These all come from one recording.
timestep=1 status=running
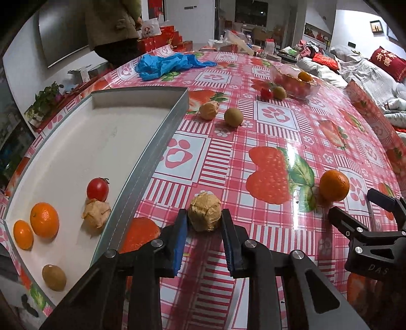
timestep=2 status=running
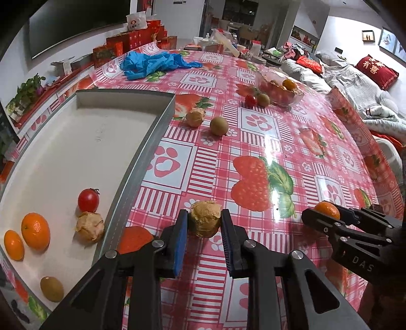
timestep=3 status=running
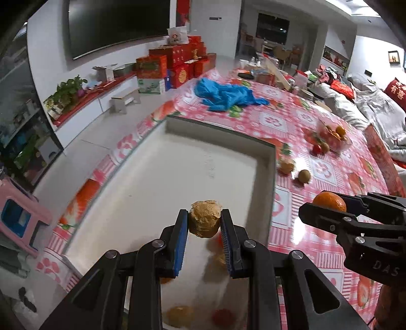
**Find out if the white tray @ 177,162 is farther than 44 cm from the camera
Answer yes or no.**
No.

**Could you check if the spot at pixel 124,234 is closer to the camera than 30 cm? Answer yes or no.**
Yes.

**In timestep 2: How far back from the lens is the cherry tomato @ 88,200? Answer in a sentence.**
The cherry tomato @ 88,200 sits 11.1 cm from the camera.

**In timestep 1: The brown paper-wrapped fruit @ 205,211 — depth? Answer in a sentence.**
By my estimate, the brown paper-wrapped fruit @ 205,211 is 10.6 cm from the camera.

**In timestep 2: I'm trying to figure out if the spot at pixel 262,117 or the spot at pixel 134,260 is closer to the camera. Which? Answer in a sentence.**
Between the spot at pixel 262,117 and the spot at pixel 134,260, the lens is nearest to the spot at pixel 134,260.

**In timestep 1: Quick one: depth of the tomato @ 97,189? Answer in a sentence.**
The tomato @ 97,189 has a depth from the camera of 11.7 cm.

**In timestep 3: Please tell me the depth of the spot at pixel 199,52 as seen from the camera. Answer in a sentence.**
Along the camera's viewing axis, the spot at pixel 199,52 is 207.7 cm out.

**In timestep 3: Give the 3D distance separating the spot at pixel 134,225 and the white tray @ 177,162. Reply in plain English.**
Straight-line distance, the spot at pixel 134,225 to the white tray @ 177,162: 11.9 cm.

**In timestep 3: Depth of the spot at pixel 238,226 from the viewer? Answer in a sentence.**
Seen from the camera, the spot at pixel 238,226 lies at a depth of 9.5 cm.

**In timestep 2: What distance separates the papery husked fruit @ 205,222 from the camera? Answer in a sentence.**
From the lens, the papery husked fruit @ 205,222 is about 10.7 cm away.

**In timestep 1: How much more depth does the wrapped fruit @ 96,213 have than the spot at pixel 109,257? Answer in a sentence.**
Along the depth axis, the wrapped fruit @ 96,213 lies beyond the spot at pixel 109,257 by 4.4 cm.

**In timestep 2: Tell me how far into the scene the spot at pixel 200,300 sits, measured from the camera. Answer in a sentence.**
The spot at pixel 200,300 is at a depth of 10.1 cm.

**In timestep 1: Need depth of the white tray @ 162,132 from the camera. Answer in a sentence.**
By my estimate, the white tray @ 162,132 is 15.1 cm from the camera.

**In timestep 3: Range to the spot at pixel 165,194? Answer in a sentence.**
The depth of the spot at pixel 165,194 is 21.1 cm.

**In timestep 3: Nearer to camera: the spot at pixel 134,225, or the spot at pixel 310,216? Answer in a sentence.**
Weighing the spot at pixel 134,225 against the spot at pixel 310,216 for camera distance, the nearer is the spot at pixel 310,216.

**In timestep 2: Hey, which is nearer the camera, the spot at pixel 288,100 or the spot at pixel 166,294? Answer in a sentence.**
Between the spot at pixel 166,294 and the spot at pixel 288,100, the nearer to the camera turns out to be the spot at pixel 166,294.

